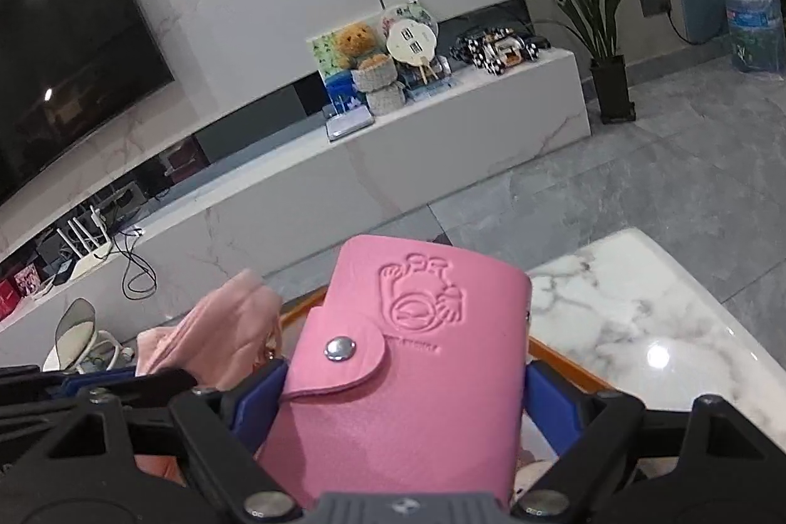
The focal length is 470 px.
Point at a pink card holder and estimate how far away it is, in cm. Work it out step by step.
Pixel: (409, 373)
Opposite edges: (289, 365), (523, 389)
Size in pixels = √((523 - 289)² + (389 - 365)²) = 235 px
True size ≈ 6.6 cm
Depth = focal length × true size / size in pixels = 470 × 6.6 / 235 = 13.2 cm
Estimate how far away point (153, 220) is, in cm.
147.8
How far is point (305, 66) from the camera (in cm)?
146.8
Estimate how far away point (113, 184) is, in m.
1.502
